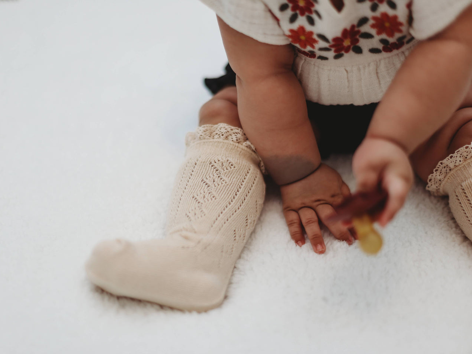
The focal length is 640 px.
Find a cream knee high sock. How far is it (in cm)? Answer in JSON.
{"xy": [192, 228], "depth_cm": 55.9}
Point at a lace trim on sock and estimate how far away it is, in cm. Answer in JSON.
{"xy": [222, 135], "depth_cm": 61.6}
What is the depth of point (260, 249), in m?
0.58
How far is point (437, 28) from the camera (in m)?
0.49
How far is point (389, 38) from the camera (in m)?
0.55
